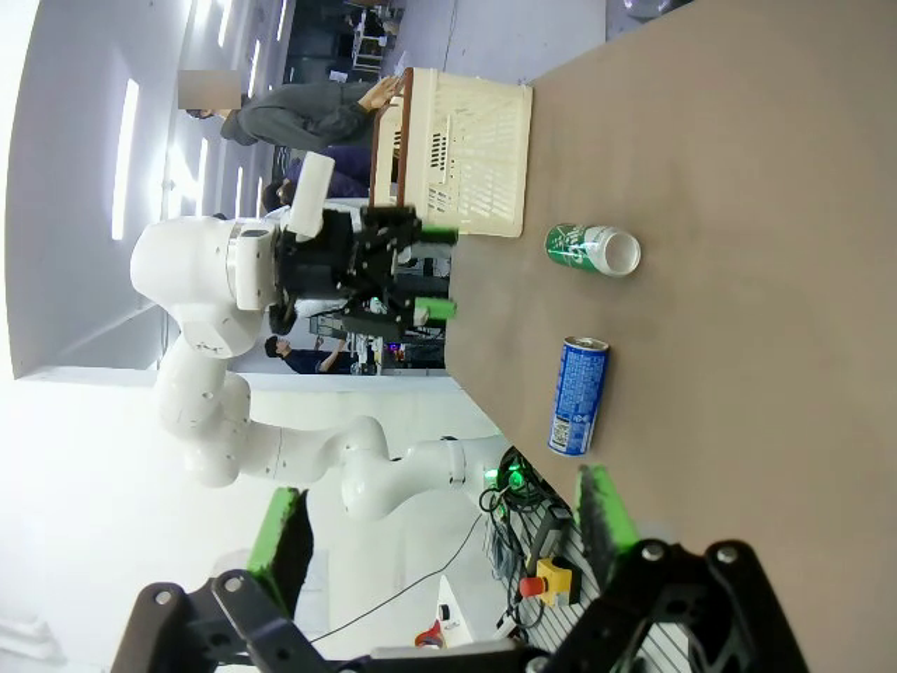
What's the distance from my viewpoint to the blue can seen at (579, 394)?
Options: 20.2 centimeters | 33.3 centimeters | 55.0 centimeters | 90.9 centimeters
55.0 centimeters
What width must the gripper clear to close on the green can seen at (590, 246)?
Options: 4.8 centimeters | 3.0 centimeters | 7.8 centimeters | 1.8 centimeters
4.8 centimeters
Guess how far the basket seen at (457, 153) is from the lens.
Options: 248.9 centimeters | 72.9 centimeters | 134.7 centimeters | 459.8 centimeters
72.9 centimeters
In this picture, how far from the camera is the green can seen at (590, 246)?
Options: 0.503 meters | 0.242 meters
0.503 meters
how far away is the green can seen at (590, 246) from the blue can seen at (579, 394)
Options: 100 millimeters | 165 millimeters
165 millimeters
